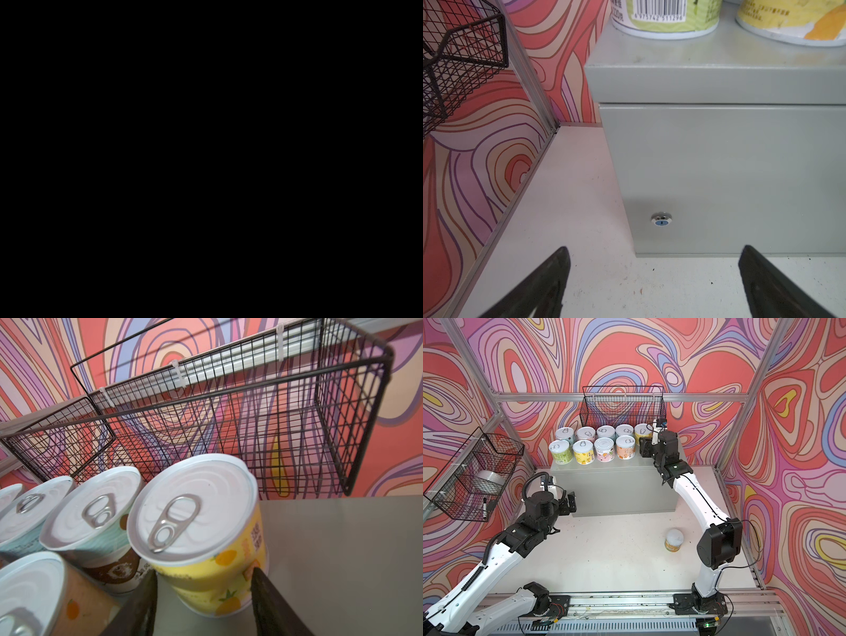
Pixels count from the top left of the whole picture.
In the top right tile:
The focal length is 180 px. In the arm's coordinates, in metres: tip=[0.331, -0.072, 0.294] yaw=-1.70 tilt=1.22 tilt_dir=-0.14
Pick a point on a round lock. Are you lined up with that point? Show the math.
Round lock: at (661, 219)
Going straight down, the gripper lands at: (647, 311)
Error right in the picture ≈ 0.015 m
Error up in the picture ≈ 0.066 m
Picture right, in the arm's axes = (cos(yaw), sin(yaw)) = (cos(-1.70), sin(-1.70)) = (-0.129, -0.992)
Picture up, in the arm's axes = (-sin(yaw), cos(yaw)) = (0.992, -0.129)
Move = error right · picture right + error up · picture up = 0.015 · (-0.129, -0.992) + 0.066 · (0.992, -0.129) = (0.064, -0.023) m
New position = tip + move = (0.331, -0.072) + (0.064, -0.023) = (0.395, -0.095) m
Distance to move = √(0.064² + (-0.023)²) = 0.068 m
Lined up (within 0.02 m)? 0.068 ≥ 0.02, so no
